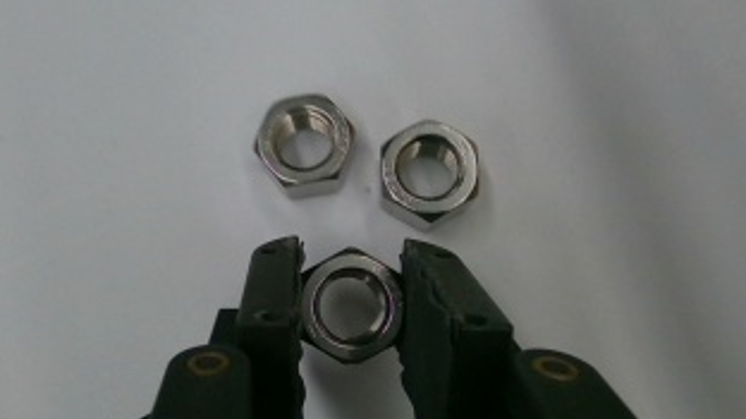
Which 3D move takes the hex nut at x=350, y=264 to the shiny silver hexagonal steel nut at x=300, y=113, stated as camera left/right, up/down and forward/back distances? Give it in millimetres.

left 9 mm / up 34 mm / forward 31 mm

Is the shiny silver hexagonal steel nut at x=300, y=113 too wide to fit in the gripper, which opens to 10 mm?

yes

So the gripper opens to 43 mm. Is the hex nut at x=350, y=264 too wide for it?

no

